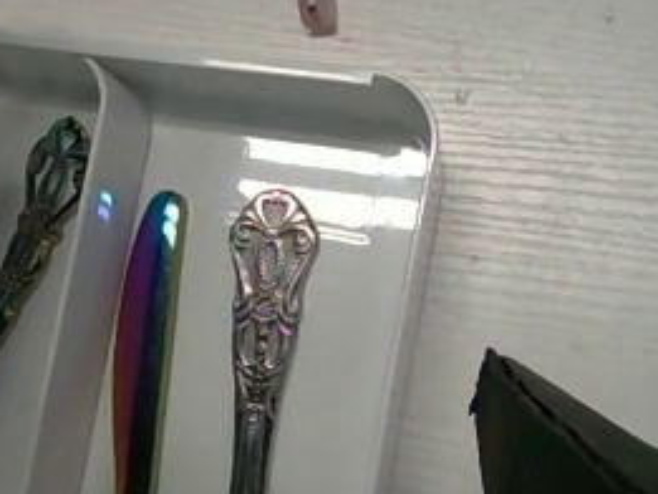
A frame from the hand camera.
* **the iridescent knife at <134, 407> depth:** 29.5cm
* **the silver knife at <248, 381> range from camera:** 29.1cm
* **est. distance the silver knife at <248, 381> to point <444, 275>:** 6.5cm
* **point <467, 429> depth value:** 28.5cm
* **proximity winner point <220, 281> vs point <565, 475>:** Point <565, 475>
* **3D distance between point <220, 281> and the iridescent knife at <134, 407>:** 4.6cm
